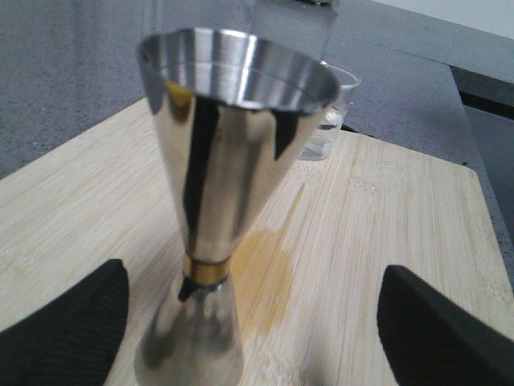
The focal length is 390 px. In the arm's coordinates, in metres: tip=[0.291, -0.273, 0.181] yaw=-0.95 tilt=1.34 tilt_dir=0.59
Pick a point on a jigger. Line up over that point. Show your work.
Jigger: at (206, 104)
Where the gripper would land: (256, 289)
Gap right in the image ≈ -0.020 m
Gap up in the image ≈ -0.012 m, after correcting for the viewing angle (in raw pixels, the point is above the landing spot)
Image right, in the arm's axes = (cos(yaw), sin(yaw)) = (cos(-0.95), sin(-0.95)) = (0.582, -0.813)
Image up, in the arm's axes = (-sin(yaw), cos(yaw)) = (0.813, 0.582)
Move = gap right · image right + gap up · image up = -0.020 · (0.582, -0.813) + (-0.012) · (0.813, 0.582) = (-0.021, 0.009) m
Goal = tip + move = (0.291, -0.273) + (-0.021, 0.009) = (0.270, -0.264) m
Length of the move = √((-0.021)² + 0.009²) = 0.023 m
Lined up to begin with (within 0.02 m)? 0.023 ≥ 0.02, so no
